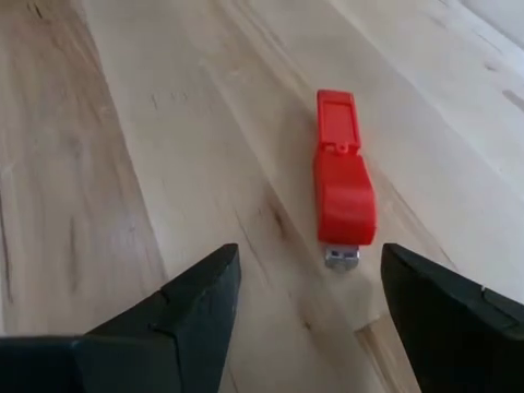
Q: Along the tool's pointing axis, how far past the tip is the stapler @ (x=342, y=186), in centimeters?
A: 0.8 cm.
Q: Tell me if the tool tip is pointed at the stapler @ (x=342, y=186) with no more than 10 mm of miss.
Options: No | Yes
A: No
